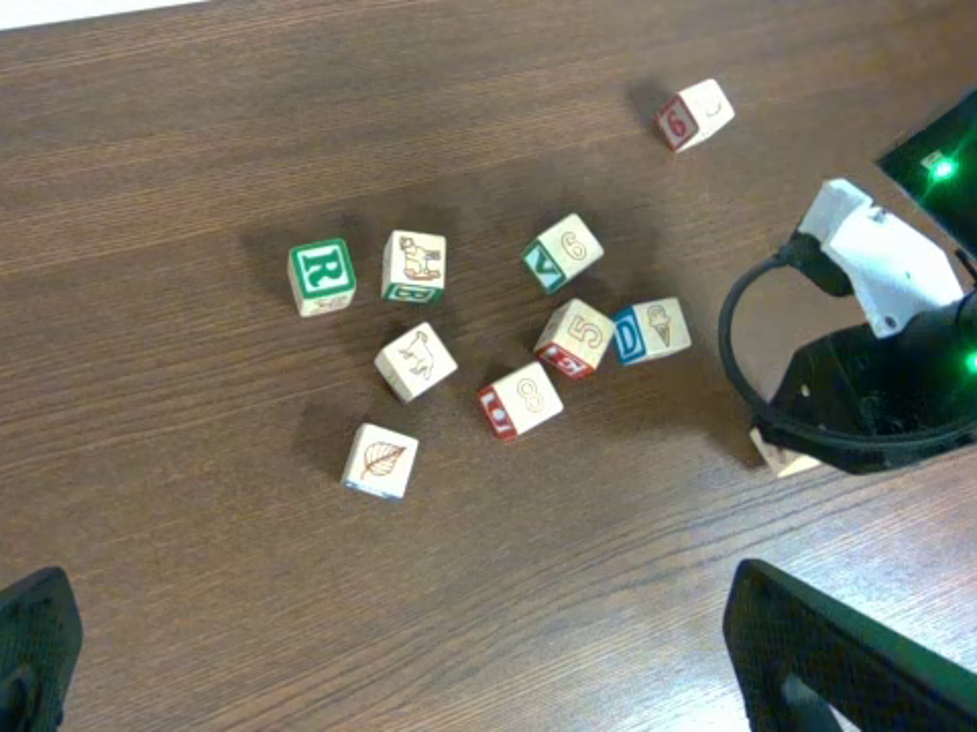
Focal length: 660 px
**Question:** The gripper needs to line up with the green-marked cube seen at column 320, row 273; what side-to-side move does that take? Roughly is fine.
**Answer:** Left by 2 inches

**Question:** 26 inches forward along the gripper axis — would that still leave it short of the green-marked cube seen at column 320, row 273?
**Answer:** No

